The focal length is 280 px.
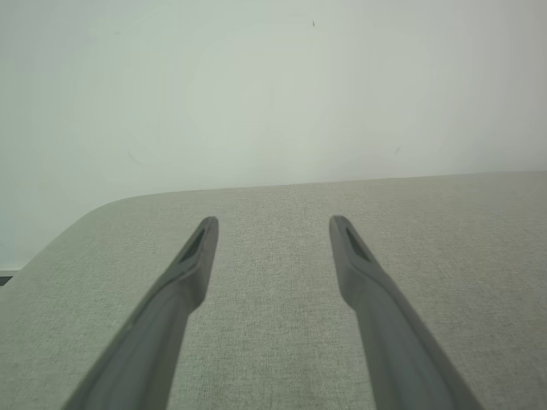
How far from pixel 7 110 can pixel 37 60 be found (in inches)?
5.50

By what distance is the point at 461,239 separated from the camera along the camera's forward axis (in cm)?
29.4

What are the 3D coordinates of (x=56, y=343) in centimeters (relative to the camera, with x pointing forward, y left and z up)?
(22.5, 18.8, -11.9)

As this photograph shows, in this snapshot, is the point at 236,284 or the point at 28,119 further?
the point at 28,119

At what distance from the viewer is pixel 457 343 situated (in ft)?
0.638

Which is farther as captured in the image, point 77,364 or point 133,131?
point 133,131

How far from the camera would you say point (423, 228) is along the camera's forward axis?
314 millimetres

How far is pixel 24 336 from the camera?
23.5cm

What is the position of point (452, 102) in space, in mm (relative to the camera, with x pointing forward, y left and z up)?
(582, -376, 215)

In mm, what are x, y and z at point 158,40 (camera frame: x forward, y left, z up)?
(526, 217, 313)

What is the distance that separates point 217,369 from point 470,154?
0.702 meters

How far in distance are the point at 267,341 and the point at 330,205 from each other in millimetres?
217

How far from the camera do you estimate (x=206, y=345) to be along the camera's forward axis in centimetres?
21.0

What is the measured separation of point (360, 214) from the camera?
13.81 inches

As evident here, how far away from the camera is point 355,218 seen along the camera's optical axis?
13.52 inches

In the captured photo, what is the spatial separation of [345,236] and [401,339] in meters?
0.040

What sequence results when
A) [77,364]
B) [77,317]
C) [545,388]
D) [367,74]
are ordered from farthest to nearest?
[367,74] → [77,317] → [77,364] → [545,388]

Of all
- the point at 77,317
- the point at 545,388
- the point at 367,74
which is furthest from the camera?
the point at 367,74

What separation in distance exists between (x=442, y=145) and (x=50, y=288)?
29.27 inches

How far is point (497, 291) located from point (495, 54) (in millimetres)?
544

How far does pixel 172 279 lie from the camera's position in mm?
77

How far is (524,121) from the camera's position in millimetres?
596

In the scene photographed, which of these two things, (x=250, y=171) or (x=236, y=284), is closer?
(x=236, y=284)
